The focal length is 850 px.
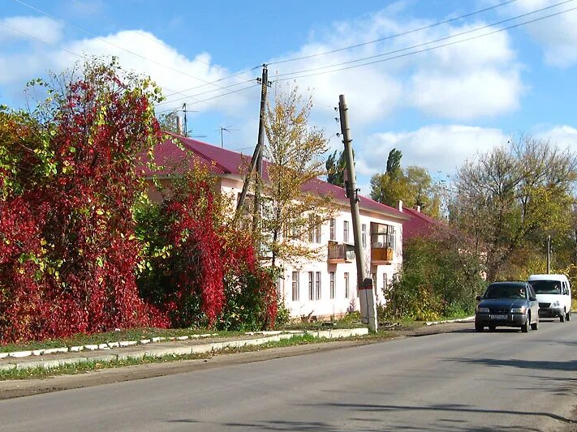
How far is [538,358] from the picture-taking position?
1993 centimetres

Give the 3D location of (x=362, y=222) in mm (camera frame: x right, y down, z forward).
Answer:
(5084, 445, 58962)

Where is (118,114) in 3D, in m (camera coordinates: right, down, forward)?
(-4.83, -2.89, 24.03)

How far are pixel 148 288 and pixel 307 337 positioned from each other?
5.48m

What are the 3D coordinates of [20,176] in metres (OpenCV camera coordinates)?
(-7.26, -1.08, 22.78)

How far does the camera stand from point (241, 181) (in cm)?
4195

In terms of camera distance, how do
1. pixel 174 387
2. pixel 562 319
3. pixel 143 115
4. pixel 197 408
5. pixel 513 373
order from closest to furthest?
pixel 197 408
pixel 174 387
pixel 513 373
pixel 143 115
pixel 562 319

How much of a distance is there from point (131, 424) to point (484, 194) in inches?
2278

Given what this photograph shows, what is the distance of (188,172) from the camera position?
97.2 ft

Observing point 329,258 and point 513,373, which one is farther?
point 329,258

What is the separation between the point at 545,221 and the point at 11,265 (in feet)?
166

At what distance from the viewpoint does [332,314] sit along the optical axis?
50.7m

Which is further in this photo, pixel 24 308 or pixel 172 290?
pixel 172 290

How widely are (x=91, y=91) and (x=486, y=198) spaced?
45903mm

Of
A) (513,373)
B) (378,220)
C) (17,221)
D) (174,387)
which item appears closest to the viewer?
(174,387)

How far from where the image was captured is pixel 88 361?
18024mm

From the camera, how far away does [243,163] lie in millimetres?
41443

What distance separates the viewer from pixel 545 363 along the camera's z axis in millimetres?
18842

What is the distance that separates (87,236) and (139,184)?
270cm

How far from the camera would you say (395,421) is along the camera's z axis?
1040cm

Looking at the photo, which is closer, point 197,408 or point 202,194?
point 197,408

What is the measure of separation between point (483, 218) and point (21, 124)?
44932 millimetres

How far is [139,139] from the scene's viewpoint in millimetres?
24422
